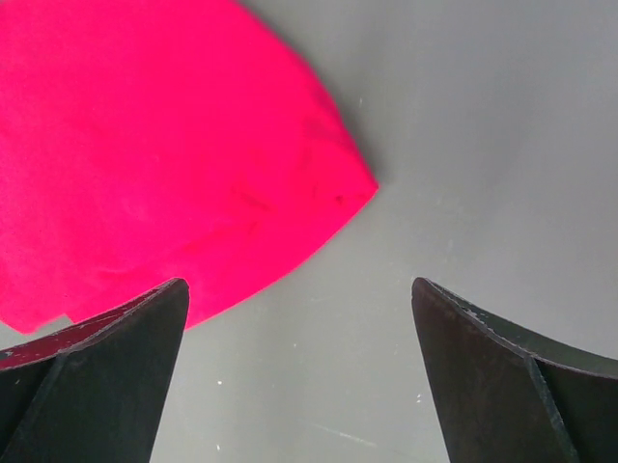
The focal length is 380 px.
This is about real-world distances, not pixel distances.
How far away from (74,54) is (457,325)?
0.984ft

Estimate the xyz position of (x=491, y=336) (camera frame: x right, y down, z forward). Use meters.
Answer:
(0.044, 0.024, 0.090)

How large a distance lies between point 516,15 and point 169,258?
0.277 m

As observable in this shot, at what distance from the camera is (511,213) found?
0.850 feet

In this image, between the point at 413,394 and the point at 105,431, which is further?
the point at 413,394

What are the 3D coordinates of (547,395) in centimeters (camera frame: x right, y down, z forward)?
(4.3, 2.9, 6.7)

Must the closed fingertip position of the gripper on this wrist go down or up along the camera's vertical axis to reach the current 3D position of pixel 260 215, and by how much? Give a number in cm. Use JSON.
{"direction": "up", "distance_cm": 3.3}

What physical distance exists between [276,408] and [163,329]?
0.784 feet

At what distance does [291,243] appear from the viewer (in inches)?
10.58

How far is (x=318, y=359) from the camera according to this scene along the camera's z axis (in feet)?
1.013

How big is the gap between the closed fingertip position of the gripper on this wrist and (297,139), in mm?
124

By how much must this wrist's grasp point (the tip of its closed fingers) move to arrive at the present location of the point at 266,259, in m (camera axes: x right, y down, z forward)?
(-0.027, -0.002, 0.124)

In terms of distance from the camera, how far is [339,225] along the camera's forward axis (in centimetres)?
26.7

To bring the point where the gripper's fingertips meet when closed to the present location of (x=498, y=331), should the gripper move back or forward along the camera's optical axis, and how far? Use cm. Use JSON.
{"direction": "back", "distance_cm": 5.7}

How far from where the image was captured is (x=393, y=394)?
12.17 inches

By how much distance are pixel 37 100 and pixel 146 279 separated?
148 millimetres

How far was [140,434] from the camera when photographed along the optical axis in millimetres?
106

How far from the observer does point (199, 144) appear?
0.822 feet

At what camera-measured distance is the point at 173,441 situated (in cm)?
35.4

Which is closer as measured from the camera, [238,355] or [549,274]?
[549,274]

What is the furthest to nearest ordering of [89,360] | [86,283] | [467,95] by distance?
[86,283] → [467,95] → [89,360]

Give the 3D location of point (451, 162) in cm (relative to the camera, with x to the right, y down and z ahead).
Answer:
(9.6, -4.9, 25.5)

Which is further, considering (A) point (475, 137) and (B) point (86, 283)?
(B) point (86, 283)

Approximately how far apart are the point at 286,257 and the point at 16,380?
21.6 cm

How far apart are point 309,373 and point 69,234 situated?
219mm

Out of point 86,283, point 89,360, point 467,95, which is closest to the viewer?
point 89,360

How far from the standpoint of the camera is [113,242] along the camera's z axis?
0.280 metres
